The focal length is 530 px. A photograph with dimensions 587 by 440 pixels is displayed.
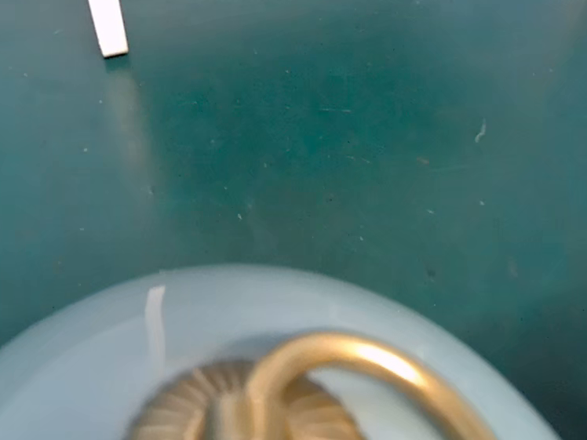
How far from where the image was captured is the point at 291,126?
0.21 meters

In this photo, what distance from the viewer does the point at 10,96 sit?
0.676ft

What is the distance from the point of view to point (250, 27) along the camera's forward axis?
0.785 ft

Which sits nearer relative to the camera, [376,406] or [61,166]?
[376,406]

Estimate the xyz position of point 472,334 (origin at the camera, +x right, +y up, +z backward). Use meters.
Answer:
(0.053, -0.031, -0.172)

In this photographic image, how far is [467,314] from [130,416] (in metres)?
0.13

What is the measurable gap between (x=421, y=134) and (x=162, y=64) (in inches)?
4.45

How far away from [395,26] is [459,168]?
0.263ft

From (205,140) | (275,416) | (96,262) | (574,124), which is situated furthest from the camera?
(574,124)

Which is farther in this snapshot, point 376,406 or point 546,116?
point 546,116

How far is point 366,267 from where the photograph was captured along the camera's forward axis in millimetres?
180

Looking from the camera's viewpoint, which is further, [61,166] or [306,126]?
[306,126]

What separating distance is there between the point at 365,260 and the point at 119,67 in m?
0.13

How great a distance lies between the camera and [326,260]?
180mm

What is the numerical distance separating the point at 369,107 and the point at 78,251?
125 mm

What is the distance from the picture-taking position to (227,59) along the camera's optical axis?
0.23 meters

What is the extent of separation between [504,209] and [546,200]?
0.02m

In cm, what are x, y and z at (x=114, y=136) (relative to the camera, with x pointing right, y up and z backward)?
(-7.1, 3.0, -19.9)

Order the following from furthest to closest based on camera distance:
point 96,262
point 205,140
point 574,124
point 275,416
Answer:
point 574,124 → point 205,140 → point 96,262 → point 275,416

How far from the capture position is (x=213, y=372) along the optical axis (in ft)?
0.21

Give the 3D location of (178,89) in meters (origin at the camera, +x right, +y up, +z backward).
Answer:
(-0.050, 0.052, -0.215)

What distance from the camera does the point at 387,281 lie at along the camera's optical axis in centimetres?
17.8

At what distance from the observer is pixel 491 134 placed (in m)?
0.22
